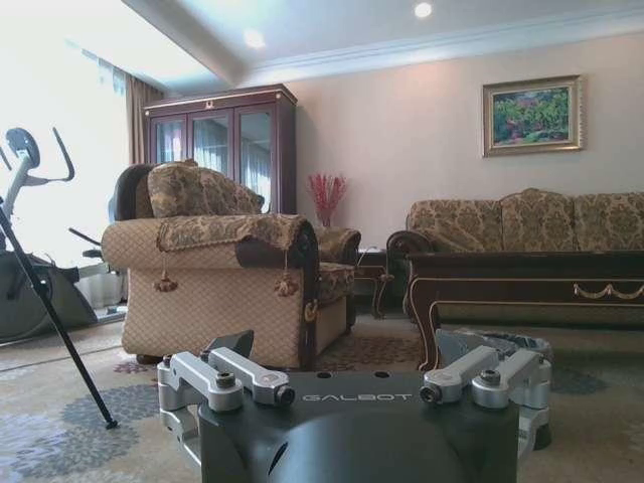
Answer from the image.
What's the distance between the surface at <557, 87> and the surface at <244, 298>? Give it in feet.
Approximately 10.7 feet.

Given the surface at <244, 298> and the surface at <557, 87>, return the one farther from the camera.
The surface at <557, 87>, by depth.

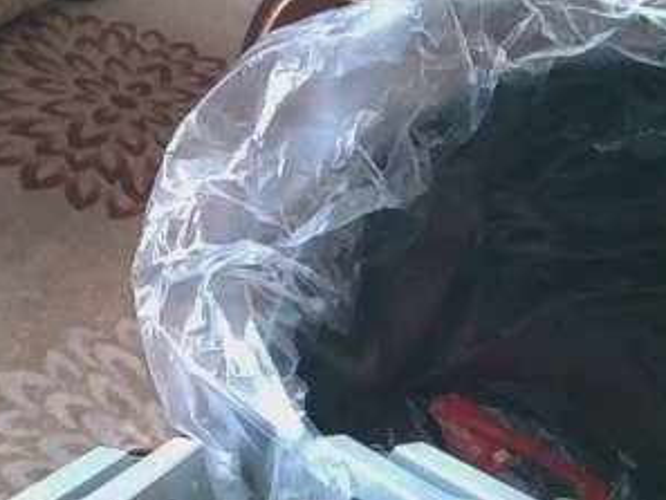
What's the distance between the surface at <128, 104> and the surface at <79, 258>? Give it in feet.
Approximately 1.3 feet.

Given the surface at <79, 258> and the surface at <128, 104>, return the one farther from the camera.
The surface at <128, 104>, by depth.

